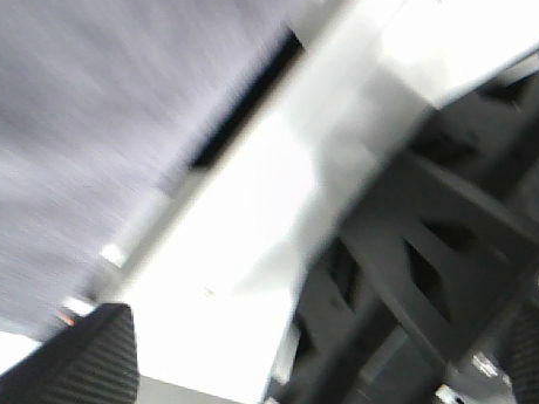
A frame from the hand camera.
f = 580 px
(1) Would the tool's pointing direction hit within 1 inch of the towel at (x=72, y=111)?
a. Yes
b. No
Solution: b
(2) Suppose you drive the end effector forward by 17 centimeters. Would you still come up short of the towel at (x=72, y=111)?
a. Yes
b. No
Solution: b
